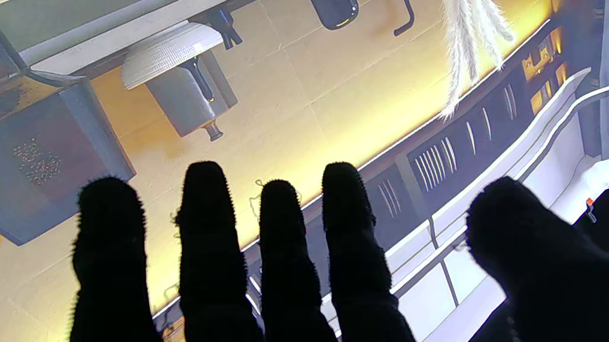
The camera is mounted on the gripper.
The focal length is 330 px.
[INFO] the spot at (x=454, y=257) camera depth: 80.0 cm
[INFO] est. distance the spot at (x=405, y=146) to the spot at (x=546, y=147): 56.0 cm
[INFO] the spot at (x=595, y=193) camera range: 116.4 cm
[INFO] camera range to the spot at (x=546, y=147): 95.2 cm
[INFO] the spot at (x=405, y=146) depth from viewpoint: 68.2 cm
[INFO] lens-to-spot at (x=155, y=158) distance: 46.9 cm
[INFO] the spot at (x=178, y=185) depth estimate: 49.3 cm
